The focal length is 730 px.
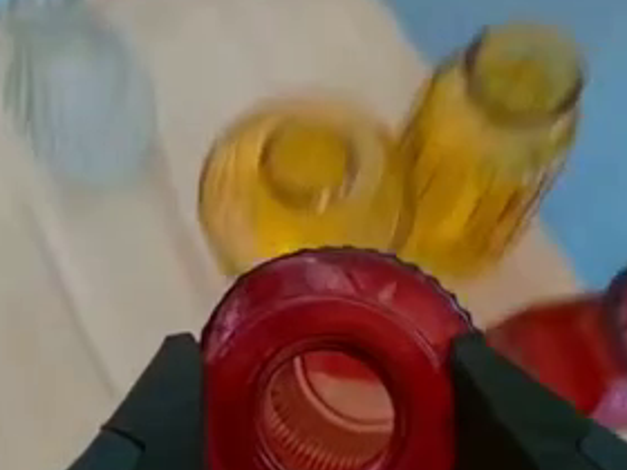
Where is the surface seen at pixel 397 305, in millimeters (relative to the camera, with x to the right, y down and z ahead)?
(11, 9, 95)

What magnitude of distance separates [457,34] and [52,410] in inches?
51.13

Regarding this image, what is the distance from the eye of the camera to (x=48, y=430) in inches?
16.48

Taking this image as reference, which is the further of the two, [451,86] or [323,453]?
[451,86]

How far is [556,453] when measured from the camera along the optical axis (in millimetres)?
71

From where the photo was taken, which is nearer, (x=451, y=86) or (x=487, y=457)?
(x=487, y=457)

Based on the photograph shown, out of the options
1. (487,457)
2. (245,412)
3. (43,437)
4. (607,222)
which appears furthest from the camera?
(607,222)

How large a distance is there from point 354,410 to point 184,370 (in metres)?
0.022

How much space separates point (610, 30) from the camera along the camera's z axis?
5.114 feet

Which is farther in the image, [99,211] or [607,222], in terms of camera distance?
[607,222]

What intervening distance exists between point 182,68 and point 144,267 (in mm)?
141

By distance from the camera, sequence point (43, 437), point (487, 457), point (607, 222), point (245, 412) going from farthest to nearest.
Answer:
point (607, 222) → point (43, 437) → point (245, 412) → point (487, 457)

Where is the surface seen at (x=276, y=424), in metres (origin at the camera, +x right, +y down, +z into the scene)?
(-0.005, 0.024, 0.092)

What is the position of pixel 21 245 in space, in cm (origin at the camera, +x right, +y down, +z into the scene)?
(-19.2, 0.7, 46.1)

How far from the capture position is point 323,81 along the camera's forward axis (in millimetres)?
497

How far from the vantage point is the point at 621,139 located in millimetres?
1464

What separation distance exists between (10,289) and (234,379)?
404 mm

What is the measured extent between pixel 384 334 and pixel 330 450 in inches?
0.64

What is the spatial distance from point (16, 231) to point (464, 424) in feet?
1.449

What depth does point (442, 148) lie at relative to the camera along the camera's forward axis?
0.905ft

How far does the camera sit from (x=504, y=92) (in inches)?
10.02

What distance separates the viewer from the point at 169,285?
1.498 ft

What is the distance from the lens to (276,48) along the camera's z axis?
503mm
